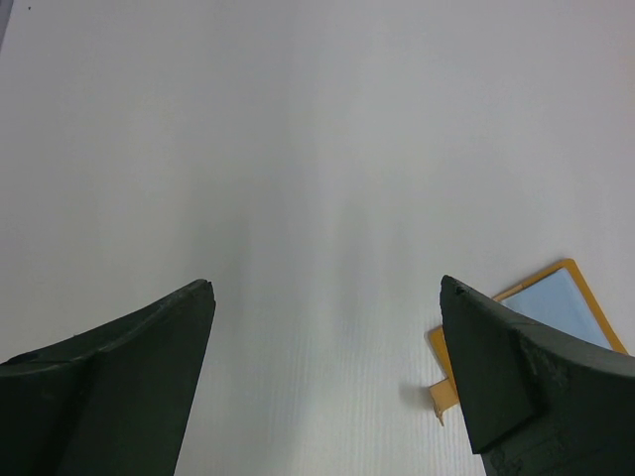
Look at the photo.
- does the spot at pixel 267,372 sit closer to the lens than the spot at pixel 267,75 does
Yes or no?
- yes
- Estimate the camera's range to the spot at pixel 103,173. Use cm.
- 33.8 cm
- Can you tell if the spot at pixel 463,432 is more than 10 cm away from the camera? Yes or no?
- yes
- What is the distance between the camera and the spot at pixel 554,57 (cm)?
- 41.1 cm
- At what distance from the camera does the spot at pixel 100,21 appear (cm)?
- 36.9 cm
- Measure the straight-line distance from the spot at pixel 103,173 to the spot at pixel 267,372. Use cm.
- 22.4 cm
- What distance separates the spot at pixel 302,391 from the camera (cm)?
- 31.5 cm
- Let me check the distance from the spot at pixel 100,21 to the spot at pixel 267,75. Use cm.
- 16.9 cm
